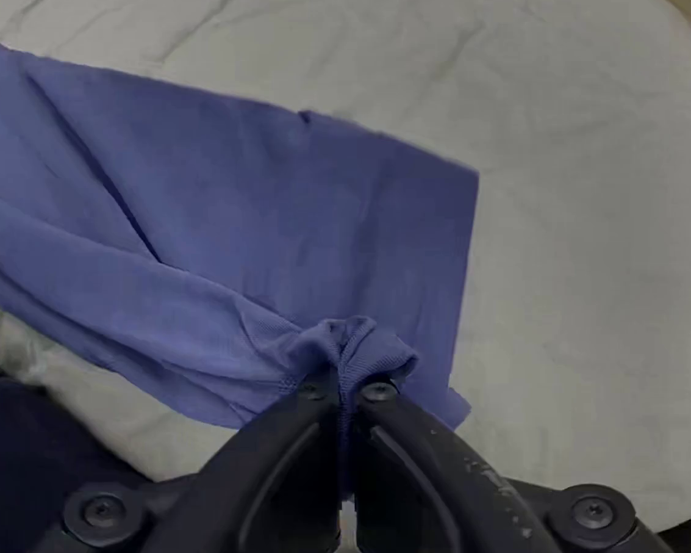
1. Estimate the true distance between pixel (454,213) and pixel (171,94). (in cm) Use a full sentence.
In the real scene, pixel (454,213) and pixel (171,94) are separated by 16.2 centimeters, point to point.
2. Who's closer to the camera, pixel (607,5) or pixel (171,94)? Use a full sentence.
Comparing how far pixel (607,5) and pixel (171,94) are from the camera, the nearer is pixel (171,94).
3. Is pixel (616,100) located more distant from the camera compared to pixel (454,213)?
Yes.
